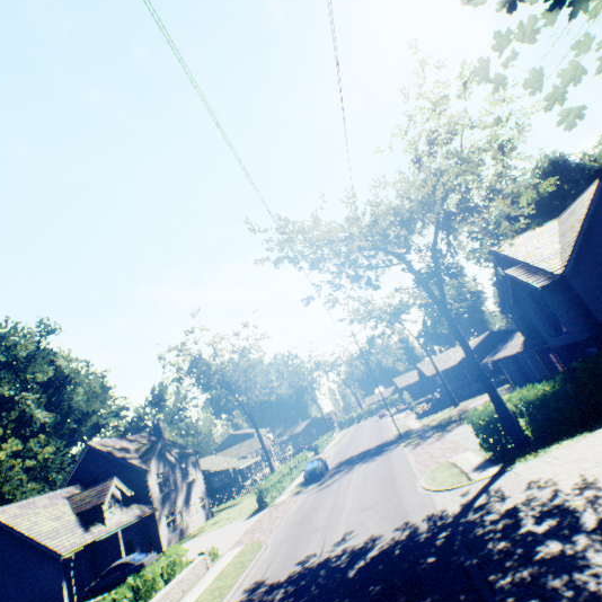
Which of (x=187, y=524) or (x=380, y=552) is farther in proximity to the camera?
(x=187, y=524)

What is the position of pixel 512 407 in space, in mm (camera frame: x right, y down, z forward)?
(10371, 5143, 18125)

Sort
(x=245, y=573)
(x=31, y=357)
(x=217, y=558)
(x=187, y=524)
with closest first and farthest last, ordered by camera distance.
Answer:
(x=245, y=573)
(x=217, y=558)
(x=187, y=524)
(x=31, y=357)

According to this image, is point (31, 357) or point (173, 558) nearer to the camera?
point (173, 558)

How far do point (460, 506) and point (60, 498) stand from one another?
3091 cm

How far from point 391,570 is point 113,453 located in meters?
32.0

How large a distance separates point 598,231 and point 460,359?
31818 mm

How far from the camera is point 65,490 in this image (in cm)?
3120

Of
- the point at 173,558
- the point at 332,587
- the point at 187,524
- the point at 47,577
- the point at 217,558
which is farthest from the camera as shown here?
the point at 187,524

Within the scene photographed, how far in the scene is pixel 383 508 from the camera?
57.7 feet

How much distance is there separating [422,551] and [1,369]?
203 feet

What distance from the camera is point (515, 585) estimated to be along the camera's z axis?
8.20 m

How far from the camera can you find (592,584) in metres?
7.23

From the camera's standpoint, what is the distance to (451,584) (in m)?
9.29

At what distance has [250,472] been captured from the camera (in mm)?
63635

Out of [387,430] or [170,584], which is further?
[387,430]

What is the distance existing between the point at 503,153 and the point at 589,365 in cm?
1106

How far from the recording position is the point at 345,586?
11617 mm

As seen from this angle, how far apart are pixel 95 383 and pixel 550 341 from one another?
80.6 m

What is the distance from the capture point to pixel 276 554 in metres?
17.9

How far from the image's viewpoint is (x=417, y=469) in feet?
72.5

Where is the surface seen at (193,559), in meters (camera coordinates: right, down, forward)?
(-5.88, 14.03, 20.48)

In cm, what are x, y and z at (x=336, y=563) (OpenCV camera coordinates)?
(129, 947, 1371)
